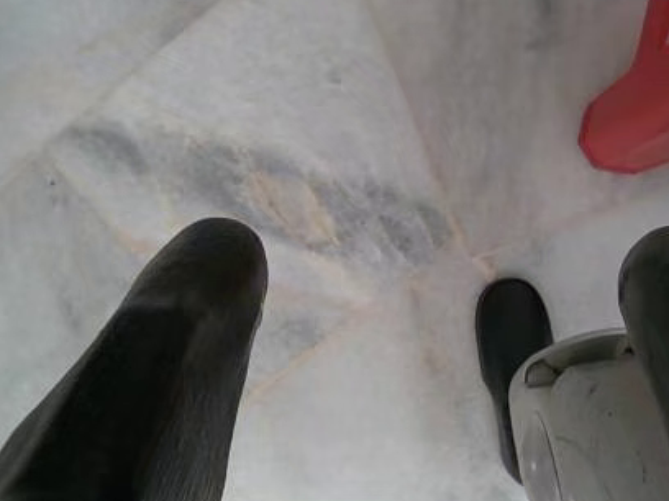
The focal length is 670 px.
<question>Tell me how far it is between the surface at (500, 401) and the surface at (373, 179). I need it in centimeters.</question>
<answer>About 24.7 cm</answer>
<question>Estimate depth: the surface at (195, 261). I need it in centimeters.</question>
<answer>About 9.2 cm</answer>
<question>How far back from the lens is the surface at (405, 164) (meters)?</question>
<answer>About 0.642 m</answer>
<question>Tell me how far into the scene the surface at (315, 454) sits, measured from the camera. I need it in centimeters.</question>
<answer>About 65.9 cm</answer>
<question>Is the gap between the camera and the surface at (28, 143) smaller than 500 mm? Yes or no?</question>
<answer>No</answer>
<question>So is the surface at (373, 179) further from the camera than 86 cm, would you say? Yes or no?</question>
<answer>No</answer>
